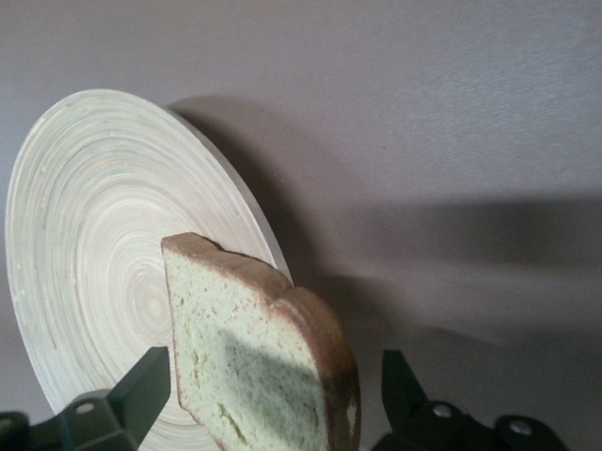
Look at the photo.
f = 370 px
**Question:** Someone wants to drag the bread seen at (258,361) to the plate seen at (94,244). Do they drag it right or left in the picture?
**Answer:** Left.

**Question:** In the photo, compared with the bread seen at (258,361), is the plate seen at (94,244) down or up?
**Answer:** Up.

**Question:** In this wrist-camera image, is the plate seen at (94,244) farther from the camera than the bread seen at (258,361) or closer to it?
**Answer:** Farther.

